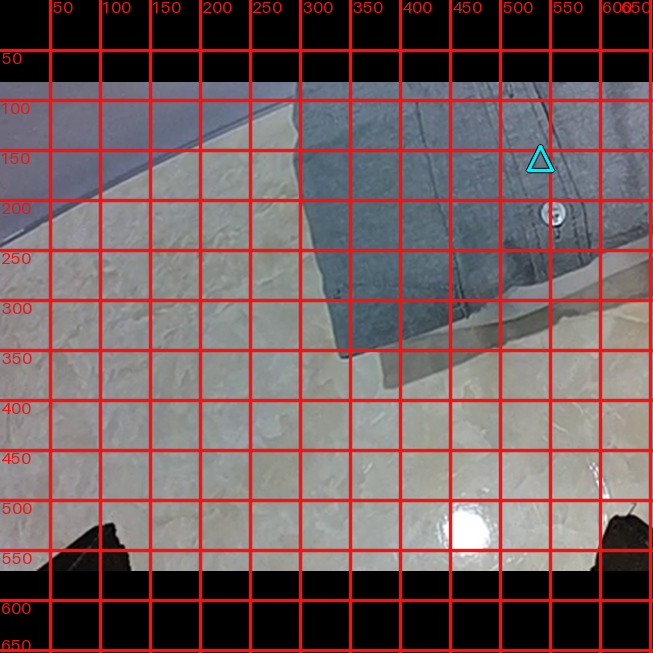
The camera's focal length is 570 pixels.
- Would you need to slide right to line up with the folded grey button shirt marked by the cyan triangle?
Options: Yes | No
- Yes
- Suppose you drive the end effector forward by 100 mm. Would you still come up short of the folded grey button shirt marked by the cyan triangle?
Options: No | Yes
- Yes
